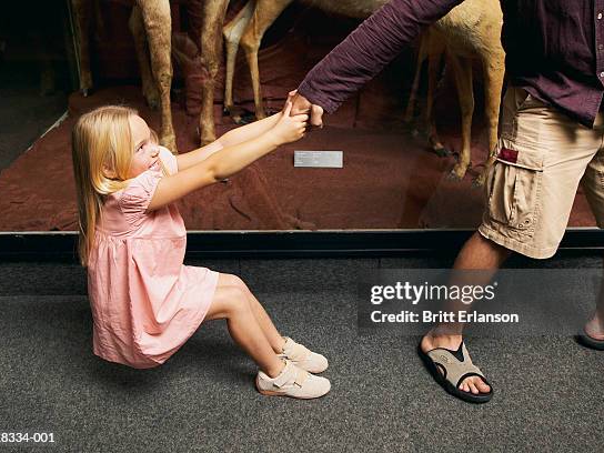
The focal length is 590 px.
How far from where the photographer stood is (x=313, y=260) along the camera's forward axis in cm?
256

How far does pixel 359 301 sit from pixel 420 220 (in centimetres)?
44

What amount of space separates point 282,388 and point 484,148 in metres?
1.34

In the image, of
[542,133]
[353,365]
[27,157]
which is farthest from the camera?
[27,157]

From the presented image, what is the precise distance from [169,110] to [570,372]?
6.00 ft

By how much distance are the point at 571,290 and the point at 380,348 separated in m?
0.97

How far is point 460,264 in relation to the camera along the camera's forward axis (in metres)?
1.99

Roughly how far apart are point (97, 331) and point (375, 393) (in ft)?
3.09

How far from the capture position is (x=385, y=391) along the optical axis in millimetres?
2024

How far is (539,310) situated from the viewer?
8.14ft

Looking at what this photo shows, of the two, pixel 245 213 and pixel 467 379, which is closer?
pixel 467 379

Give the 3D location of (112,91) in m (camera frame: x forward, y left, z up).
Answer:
(2.37, 0.76, 0.54)

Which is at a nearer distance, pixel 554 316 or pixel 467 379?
pixel 467 379

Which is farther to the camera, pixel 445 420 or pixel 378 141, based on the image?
pixel 378 141

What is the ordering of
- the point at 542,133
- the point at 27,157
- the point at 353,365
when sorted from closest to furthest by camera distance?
the point at 542,133, the point at 353,365, the point at 27,157

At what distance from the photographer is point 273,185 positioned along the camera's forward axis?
2.50 meters

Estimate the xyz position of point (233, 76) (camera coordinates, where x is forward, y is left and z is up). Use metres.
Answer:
(2.40, 0.28, 0.61)

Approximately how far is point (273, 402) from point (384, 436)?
1.25ft

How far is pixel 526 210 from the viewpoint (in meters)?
1.79

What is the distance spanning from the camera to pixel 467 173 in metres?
2.56

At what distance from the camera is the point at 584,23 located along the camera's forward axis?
5.20ft

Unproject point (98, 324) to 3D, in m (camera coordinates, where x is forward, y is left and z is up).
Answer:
(1.79, 0.62, -0.30)

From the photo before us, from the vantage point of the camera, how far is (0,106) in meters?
2.42
